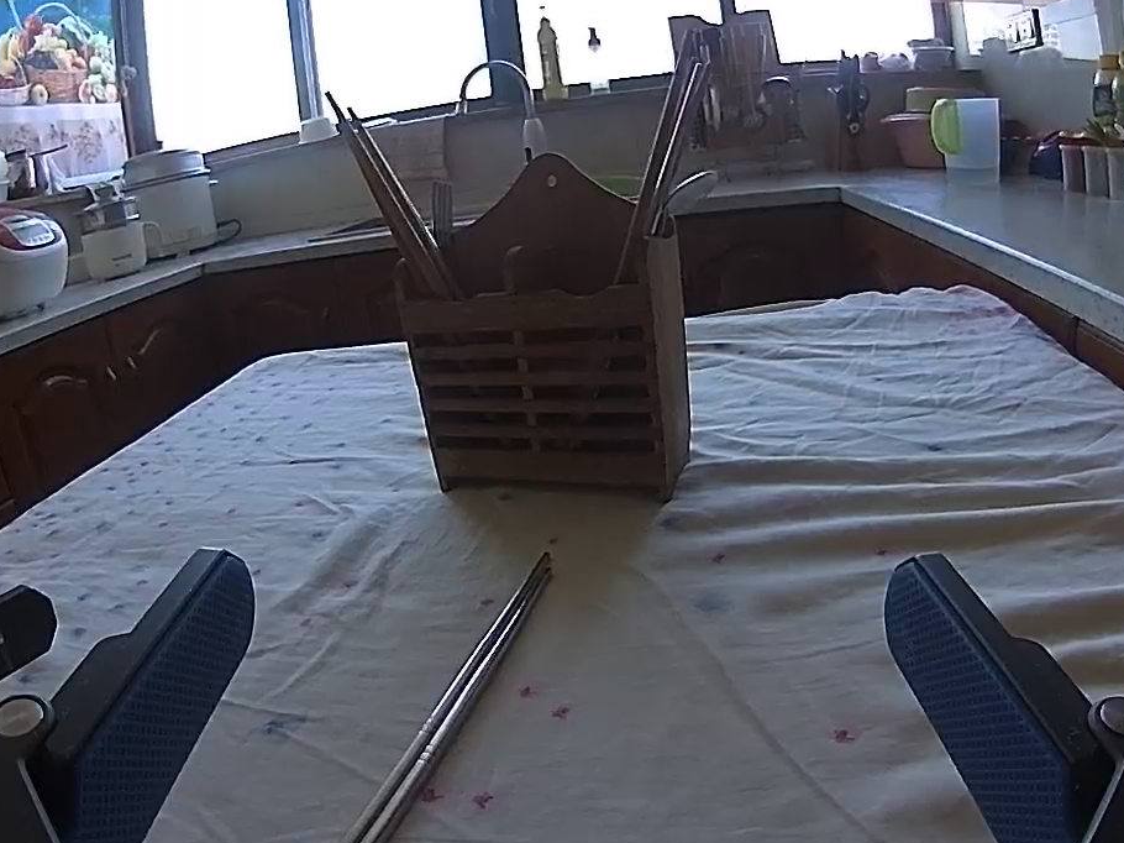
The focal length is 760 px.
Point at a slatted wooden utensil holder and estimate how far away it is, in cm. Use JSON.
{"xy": [551, 375], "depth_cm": 39.9}
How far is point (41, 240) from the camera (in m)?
1.211
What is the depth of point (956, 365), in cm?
51.5
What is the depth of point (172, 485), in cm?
48.0
